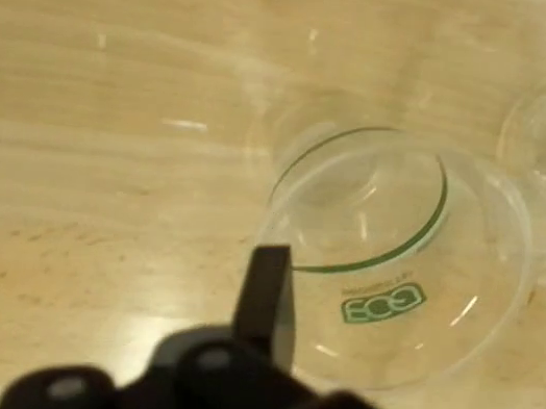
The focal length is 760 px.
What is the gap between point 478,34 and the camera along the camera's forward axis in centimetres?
30.1

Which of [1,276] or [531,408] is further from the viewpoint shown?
[531,408]

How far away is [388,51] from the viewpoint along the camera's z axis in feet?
0.991

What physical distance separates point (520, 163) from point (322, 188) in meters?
0.088

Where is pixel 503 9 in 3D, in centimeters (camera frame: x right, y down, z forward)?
(9.2, -7.8, 29.8)

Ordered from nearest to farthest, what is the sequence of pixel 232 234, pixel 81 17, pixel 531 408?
1. pixel 81 17
2. pixel 232 234
3. pixel 531 408

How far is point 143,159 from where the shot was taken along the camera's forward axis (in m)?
0.314

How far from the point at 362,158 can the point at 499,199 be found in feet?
0.219

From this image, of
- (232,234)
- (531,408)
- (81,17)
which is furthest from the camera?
(531,408)

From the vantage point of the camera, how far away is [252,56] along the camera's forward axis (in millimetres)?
300

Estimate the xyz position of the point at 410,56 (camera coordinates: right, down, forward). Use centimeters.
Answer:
(5.5, -5.9, 30.4)

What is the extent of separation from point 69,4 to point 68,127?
46mm

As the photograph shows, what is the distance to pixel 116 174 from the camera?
1.036 ft

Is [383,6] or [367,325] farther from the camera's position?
[367,325]

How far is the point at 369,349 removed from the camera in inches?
14.11

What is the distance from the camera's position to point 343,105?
1.016ft

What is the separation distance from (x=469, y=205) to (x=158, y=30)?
0.148 meters

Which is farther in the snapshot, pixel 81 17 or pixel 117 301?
pixel 117 301

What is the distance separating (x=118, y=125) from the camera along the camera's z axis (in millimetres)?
307

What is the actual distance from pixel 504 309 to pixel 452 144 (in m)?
0.092

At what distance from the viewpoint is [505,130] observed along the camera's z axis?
319 mm

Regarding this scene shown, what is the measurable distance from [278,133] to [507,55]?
0.324 ft

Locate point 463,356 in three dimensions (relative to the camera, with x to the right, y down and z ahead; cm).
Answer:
(9.3, 7.5, 36.5)
